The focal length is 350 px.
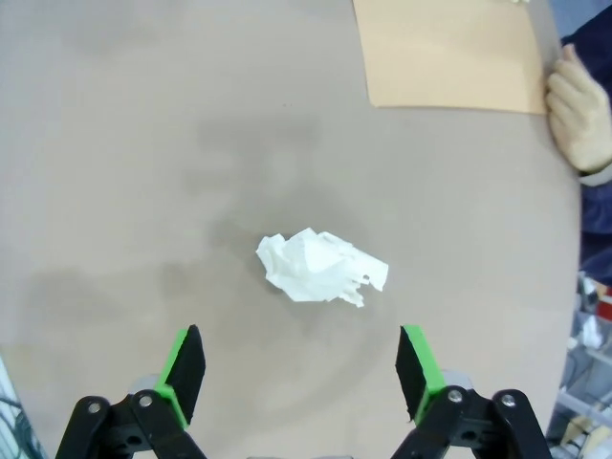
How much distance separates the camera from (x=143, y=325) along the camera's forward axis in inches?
9.24

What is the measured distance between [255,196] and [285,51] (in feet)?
0.363

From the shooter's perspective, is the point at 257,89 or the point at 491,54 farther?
the point at 491,54

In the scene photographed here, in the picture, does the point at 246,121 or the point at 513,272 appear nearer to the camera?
the point at 246,121

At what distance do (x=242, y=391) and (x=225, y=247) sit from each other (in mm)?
116

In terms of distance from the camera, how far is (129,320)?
0.762 feet

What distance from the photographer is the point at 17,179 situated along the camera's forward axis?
20.2cm

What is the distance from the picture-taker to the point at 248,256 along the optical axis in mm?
243

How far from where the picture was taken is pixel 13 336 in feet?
0.698

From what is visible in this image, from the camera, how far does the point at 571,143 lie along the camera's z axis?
10.35 inches

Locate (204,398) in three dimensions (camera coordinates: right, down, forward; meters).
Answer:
(-0.081, 0.127, 0.250)

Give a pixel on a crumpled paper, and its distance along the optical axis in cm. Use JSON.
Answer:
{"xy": [324, 267], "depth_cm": 20.5}

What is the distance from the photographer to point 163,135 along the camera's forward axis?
0.222 m

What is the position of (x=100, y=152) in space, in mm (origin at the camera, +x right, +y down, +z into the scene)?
(-147, -62, 215)

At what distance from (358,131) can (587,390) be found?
2.723m

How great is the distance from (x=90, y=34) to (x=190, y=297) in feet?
0.727

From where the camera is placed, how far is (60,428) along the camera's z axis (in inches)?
8.99

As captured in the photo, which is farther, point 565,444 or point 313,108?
point 565,444
